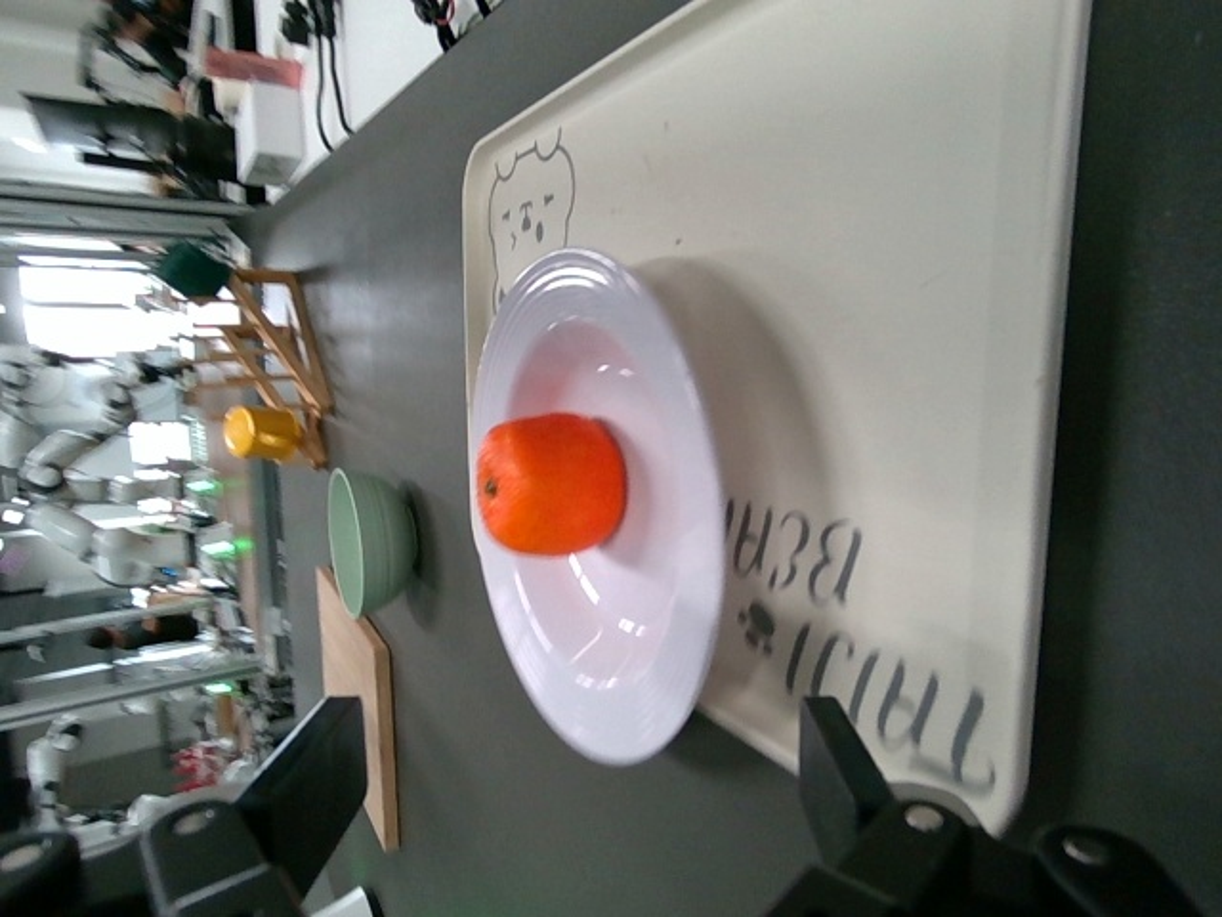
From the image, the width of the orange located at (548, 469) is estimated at 0.067 metres.
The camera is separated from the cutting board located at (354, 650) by 0.856 metres.
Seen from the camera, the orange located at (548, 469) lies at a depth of 0.319 metres.
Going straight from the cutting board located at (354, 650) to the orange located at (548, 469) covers 0.641 metres.
